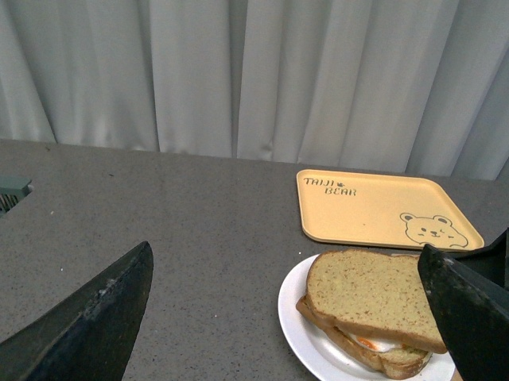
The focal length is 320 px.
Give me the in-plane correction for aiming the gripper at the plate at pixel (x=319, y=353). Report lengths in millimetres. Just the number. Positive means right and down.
[59, 248]
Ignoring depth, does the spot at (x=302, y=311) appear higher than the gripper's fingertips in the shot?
no
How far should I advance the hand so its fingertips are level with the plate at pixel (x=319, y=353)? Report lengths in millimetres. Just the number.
128
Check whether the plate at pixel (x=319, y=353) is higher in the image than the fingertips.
no
